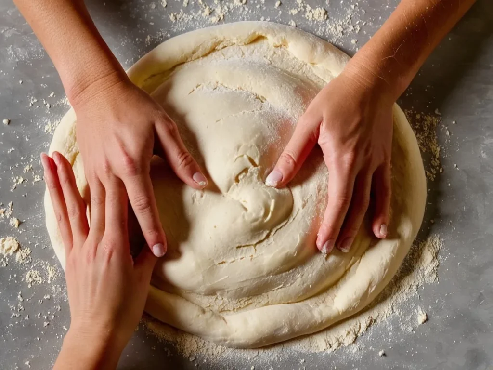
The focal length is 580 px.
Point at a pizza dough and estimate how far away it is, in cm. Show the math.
Pixel: (246, 218)
Edge pixels: (207, 28), (296, 336)
Apparent size = √((296 − 207)² + (336 − 28)²) = 321 px
True size ≈ 30.0 cm
Depth = focal length × true size / apparent size = 580 × 30.0 / 321 = 54.2 cm
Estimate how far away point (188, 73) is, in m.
0.564
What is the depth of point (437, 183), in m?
0.592
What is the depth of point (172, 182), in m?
0.524
